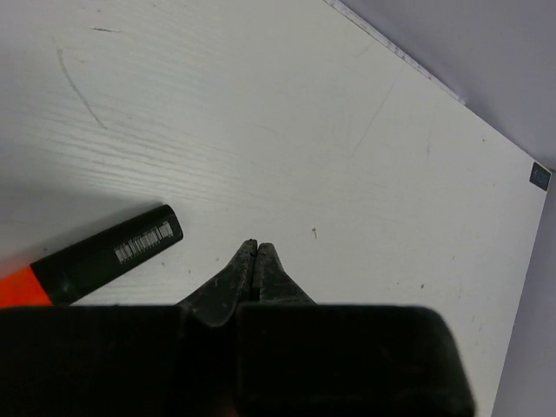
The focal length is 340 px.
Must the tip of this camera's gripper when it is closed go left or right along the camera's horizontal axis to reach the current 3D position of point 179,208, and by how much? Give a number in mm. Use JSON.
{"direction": "left", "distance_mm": 51}

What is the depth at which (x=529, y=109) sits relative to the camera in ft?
1.283

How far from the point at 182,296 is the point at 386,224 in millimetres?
213

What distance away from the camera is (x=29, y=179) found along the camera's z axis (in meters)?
0.161

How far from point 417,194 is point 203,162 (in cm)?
24.9

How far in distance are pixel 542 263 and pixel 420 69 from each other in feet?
1.828

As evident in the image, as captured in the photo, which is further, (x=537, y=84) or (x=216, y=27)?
(x=537, y=84)

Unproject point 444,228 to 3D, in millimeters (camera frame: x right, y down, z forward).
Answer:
(211, 20, 413)

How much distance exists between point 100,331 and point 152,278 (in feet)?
0.605

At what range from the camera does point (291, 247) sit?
269 mm

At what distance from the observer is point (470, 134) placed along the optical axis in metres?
0.409

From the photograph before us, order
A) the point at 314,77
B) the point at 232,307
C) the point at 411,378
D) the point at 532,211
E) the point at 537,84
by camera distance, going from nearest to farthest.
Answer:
the point at 411,378, the point at 232,307, the point at 314,77, the point at 537,84, the point at 532,211

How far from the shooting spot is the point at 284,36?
0.230 metres

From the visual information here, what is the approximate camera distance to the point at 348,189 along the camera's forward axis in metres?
0.297

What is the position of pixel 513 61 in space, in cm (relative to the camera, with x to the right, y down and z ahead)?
(21.5, -13.3, 29.9)

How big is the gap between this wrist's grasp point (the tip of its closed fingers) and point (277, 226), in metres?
0.108

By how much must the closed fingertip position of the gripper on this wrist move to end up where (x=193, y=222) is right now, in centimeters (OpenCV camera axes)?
(-4.4, -1.0, 6.6)

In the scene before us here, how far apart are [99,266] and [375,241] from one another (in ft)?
0.818

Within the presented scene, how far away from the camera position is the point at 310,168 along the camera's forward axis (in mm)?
266

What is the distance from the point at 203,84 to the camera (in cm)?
20.3

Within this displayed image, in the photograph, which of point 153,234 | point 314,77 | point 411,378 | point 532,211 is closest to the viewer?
point 411,378

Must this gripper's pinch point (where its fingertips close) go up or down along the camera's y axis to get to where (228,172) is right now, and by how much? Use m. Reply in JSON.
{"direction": "up", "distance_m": 0.043}

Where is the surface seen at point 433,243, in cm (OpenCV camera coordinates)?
(19.2, 3.8, 40.4)

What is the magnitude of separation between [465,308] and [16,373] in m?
0.573

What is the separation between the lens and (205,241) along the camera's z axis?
223mm

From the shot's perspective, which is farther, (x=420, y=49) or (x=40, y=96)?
(x=420, y=49)

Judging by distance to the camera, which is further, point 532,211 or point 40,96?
point 532,211
